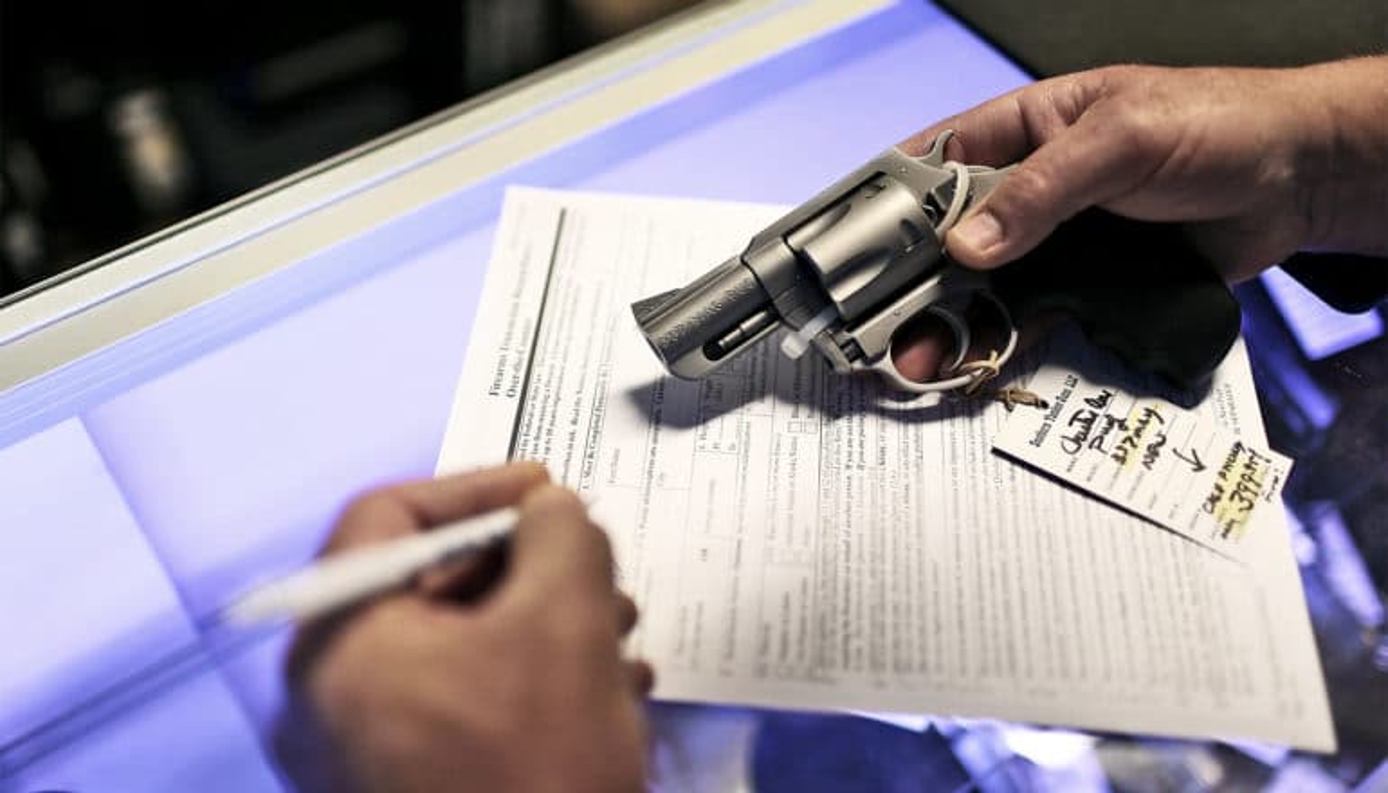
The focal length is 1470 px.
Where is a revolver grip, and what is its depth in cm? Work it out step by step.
Pixel: (1129, 294)
Edge pixels: (1028, 255), (1237, 336)
Apparent size = √((1237 - 1028)² + (336 - 255)²) = 224 px
True size ≈ 6.6 cm
Distance from the camera = focal length · true size / apparent size = 1470 · 6.6 / 224 = 43.3 cm
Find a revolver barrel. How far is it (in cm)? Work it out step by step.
Pixel: (707, 319)
Edge pixels: (649, 343), (770, 296)
Apparent size = √((770 - 649)² + (343 - 296)²) = 130 px
True size ≈ 3.7 cm
Distance from the camera = focal length · true size / apparent size = 1470 · 3.7 / 130 = 41.8 cm
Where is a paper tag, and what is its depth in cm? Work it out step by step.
Pixel: (1145, 456)
Edge pixels: (1015, 410), (1275, 507)
Apparent size = √((1275 - 1015)² + (507 - 410)²) = 278 px
True size ≈ 8.2 cm
Distance from the camera = focal length · true size / apparent size = 1470 · 8.2 / 278 = 43.4 cm
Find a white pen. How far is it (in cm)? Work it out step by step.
Pixel: (366, 572)
Edge pixels: (222, 619), (514, 518)
Apparent size = √((514 - 222)² + (619 - 518)²) = 309 px
True size ≈ 6.6 cm
Distance from the camera = focal length · true size / apparent size = 1470 · 6.6 / 309 = 31.4 cm
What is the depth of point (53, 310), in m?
0.464
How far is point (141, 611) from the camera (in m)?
0.409
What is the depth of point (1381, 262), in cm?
46.7
